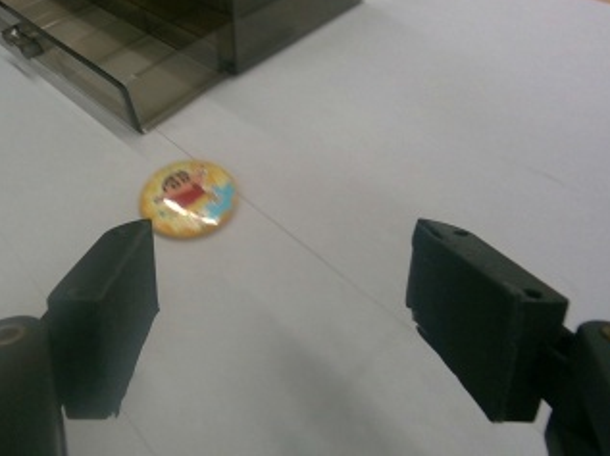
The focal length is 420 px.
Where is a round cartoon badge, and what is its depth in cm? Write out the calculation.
Location: (187, 193)
Opposite edges: (140, 206), (233, 192)
Size in pixels = √((233 - 140)² + (206 - 192)²) = 94 px
True size ≈ 4.2 cm
Depth = focal length × true size / size in pixels = 420 × 4.2 / 94 = 18.8 cm
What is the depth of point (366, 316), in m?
0.156
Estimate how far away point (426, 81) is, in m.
0.242
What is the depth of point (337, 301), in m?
0.160
